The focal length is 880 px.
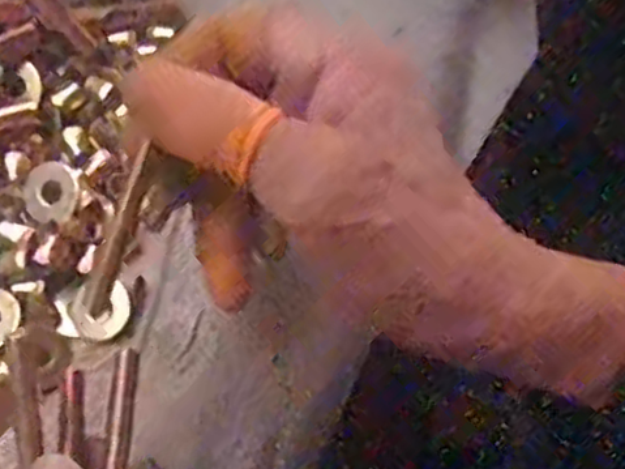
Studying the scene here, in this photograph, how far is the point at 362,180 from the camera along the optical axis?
0.712 ft

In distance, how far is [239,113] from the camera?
22.2 centimetres

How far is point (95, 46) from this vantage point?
0.341 meters

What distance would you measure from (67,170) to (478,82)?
165 millimetres

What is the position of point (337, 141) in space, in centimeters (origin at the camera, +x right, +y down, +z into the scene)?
(0.6, -2.2, 21.8)

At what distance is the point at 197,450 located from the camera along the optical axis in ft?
0.914

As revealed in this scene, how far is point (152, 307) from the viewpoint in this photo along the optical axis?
29.7 cm

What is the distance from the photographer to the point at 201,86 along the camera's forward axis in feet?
0.749

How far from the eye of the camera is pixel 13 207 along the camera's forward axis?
308 millimetres

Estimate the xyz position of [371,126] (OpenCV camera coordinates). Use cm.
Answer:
(1.5, -2.7, 22.3)

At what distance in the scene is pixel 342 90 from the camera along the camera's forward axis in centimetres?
22.5

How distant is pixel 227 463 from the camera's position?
0.921 ft

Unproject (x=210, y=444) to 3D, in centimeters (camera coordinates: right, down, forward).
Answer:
(-3.3, 6.8, 28.1)

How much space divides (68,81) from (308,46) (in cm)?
13.8

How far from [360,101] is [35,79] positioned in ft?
0.523
